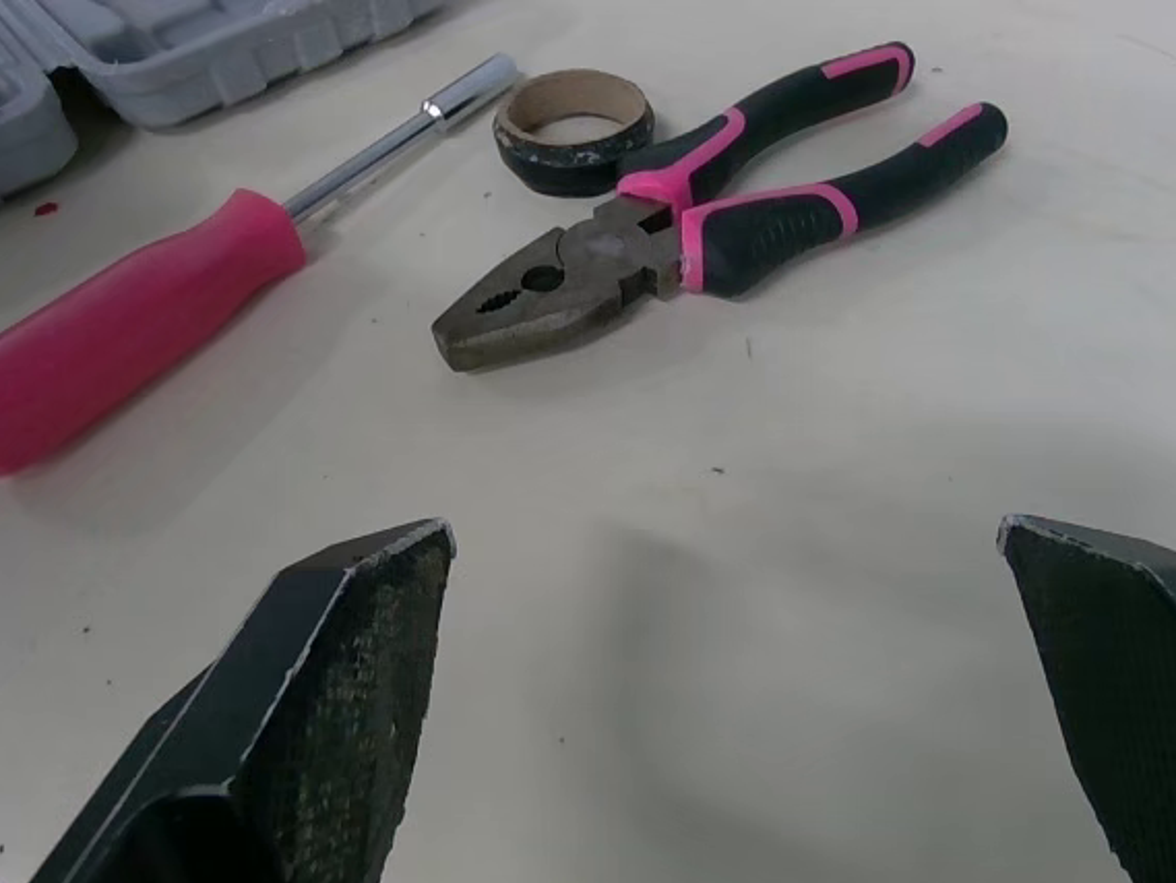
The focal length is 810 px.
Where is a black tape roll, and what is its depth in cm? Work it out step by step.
Pixel: (550, 166)
Endpoints: (494, 132), (652, 132)
Apparent size = 652 - 494 = 158 px
True size: about 4.1 cm
Depth = focal length * true size / apparent size = 810 * 4.1 / 158 = 21.0 cm
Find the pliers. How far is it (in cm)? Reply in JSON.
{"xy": [660, 238], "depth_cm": 18.3}
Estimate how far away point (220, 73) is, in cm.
22.3
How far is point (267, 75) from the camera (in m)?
0.234
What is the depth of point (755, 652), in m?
0.137
